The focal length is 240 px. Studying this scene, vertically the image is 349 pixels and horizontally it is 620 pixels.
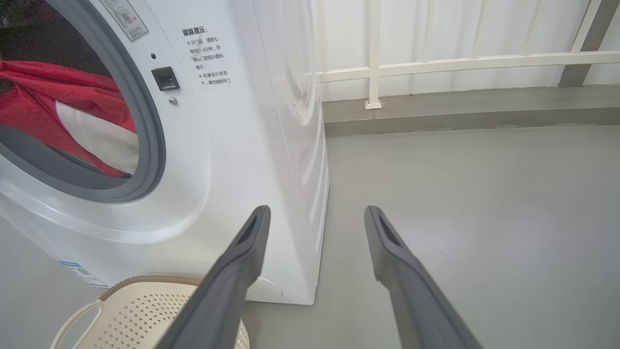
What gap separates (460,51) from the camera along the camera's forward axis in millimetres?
1001

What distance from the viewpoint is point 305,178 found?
435 mm

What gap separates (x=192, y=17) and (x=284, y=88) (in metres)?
0.138

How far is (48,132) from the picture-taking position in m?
0.291

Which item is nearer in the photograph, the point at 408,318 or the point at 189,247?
the point at 408,318

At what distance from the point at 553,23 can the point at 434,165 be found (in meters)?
0.785

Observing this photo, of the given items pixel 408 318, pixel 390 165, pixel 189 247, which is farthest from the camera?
pixel 390 165

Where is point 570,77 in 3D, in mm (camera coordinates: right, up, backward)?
(1140, 516, -970)

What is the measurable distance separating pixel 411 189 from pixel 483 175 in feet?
0.802

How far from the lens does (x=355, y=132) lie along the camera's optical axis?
110.5 cm

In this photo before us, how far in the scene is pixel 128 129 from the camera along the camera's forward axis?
310 millimetres

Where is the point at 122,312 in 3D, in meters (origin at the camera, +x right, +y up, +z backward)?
(-0.380, -0.238, -0.467)

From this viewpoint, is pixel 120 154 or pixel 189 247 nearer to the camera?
pixel 120 154

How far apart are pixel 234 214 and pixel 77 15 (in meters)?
0.263

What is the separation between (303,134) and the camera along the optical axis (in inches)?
16.54

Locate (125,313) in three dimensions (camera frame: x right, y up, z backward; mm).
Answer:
(-378, -242, -471)

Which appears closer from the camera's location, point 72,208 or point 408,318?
point 408,318

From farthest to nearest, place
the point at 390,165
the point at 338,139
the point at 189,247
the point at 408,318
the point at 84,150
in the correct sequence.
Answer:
the point at 338,139 > the point at 390,165 > the point at 189,247 > the point at 84,150 > the point at 408,318

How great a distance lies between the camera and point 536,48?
0.936 meters

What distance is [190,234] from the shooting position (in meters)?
0.380

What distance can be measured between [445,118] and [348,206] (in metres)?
0.636

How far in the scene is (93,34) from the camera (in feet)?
0.717

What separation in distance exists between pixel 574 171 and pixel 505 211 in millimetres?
330
